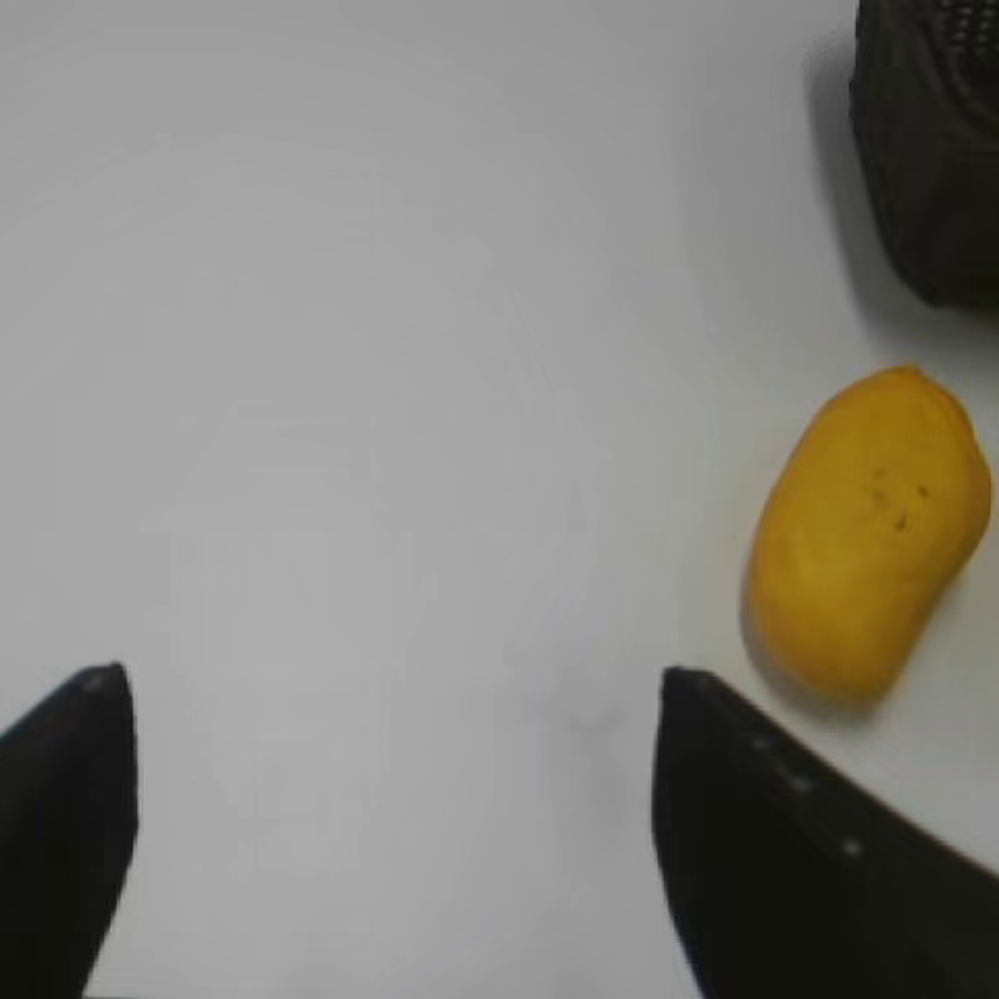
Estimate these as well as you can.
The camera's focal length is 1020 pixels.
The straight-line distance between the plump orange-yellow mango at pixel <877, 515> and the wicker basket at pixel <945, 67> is 7 inches.
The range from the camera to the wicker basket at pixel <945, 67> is 15 inches.
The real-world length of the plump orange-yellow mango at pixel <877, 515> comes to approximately 5 inches.
